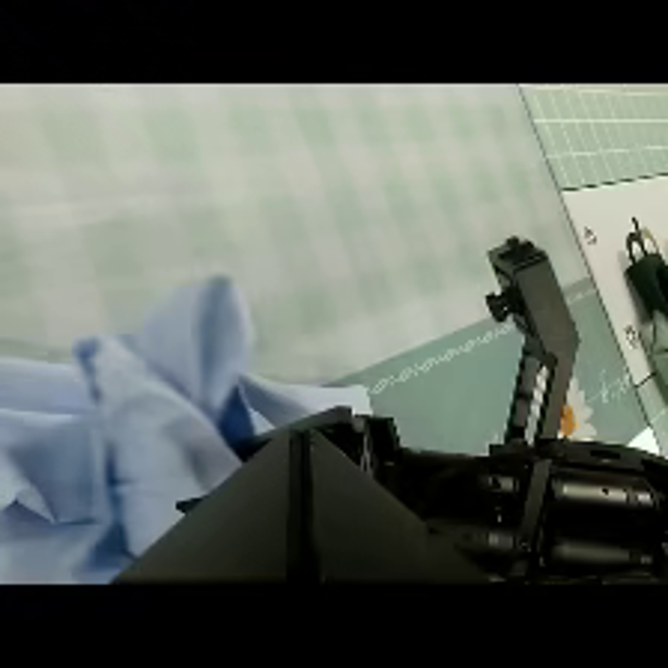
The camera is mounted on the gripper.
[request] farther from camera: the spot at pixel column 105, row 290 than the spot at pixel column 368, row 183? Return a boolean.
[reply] false
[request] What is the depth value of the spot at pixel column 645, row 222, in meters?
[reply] 1.033
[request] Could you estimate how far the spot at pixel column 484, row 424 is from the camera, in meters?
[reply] 0.665
